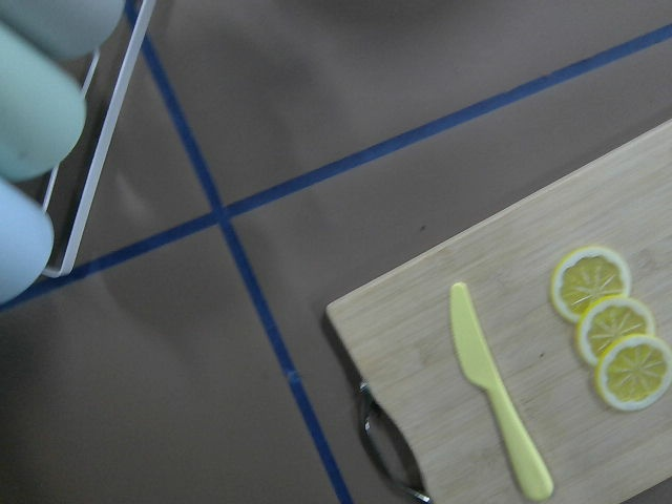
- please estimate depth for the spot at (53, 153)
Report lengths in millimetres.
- About 271 millimetres
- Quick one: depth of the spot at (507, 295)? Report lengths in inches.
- About 14.2 inches
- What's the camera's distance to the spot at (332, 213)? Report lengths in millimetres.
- About 369 millimetres
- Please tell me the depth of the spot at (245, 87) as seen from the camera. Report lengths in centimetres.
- About 36.5 centimetres
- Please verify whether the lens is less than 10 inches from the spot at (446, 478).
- Nope
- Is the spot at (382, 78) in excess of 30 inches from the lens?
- Nope
